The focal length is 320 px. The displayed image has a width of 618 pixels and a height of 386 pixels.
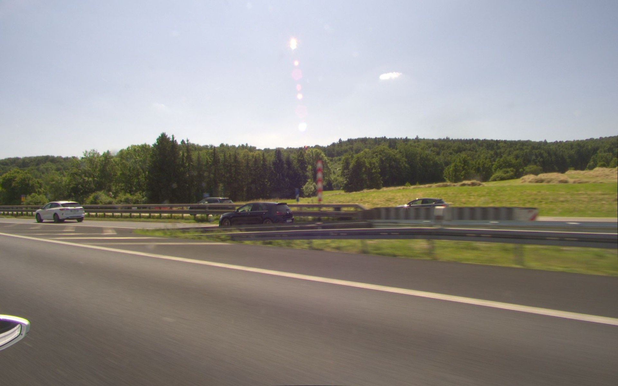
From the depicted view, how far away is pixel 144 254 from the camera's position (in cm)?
915

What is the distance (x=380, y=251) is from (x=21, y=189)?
10079 centimetres

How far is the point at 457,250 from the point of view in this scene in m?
9.43

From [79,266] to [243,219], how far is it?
30.7 ft

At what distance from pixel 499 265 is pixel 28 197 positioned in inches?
3939

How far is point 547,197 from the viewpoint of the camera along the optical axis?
28918 mm

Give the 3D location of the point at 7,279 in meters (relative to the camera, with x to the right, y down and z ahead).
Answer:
(-5.93, 1.51, 6.20)

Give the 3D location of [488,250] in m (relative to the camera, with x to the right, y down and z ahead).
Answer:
(5.28, 1.45, 9.33)

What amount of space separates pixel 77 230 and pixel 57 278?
1303cm

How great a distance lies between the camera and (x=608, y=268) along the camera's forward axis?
23.0ft

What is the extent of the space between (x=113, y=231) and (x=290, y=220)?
9144mm

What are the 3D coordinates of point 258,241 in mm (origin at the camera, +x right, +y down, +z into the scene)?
(-2003, 1582, 12355)

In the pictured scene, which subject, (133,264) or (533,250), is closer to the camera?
(133,264)

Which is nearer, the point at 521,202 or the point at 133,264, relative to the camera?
the point at 133,264

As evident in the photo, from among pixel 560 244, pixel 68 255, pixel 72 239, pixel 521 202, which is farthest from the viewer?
pixel 521 202

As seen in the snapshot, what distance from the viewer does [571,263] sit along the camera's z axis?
7642mm

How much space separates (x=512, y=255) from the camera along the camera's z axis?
863cm

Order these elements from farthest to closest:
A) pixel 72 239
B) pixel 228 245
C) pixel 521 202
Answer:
1. pixel 521 202
2. pixel 72 239
3. pixel 228 245

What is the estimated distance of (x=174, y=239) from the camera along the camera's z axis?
505 inches

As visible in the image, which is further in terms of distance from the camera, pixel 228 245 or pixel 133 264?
pixel 228 245

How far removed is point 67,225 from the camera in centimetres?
1988

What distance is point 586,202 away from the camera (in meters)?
27.1

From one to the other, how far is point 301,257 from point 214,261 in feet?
7.33
